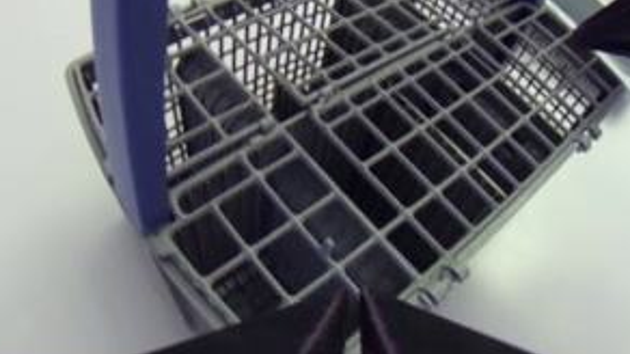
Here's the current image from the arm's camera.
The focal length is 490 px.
(1) Which is the more faraway one, the surface at (538,305) or the basket located at (359,141)?
Solution: The surface at (538,305).
(2) Let me know whether the surface at (404,57) is farther from the camera than 50cm.
Solution: No.
(3) Roughly how far is the surface at (404,57) from the basket located at (359,141) in the actual scene?
Solution: Roughly 4.2cm.
(4) How far does the surface at (156,33) sit from the surface at (177,191)?
Solution: Roughly 6.5cm.
(5) Check which of the surface at (605,72) and the surface at (177,191) is farther from the camera.
Solution: The surface at (605,72).
(6) What's the range from the camera to the surface at (108,117)?
Solution: Roughly 11.1cm.
(7) Depth of the surface at (216,80) from the viewer?
Solution: Roughly 17.9cm.
(8) How far does the camera sit from the surface at (156,33)?
Solution: Roughly 9.1cm.
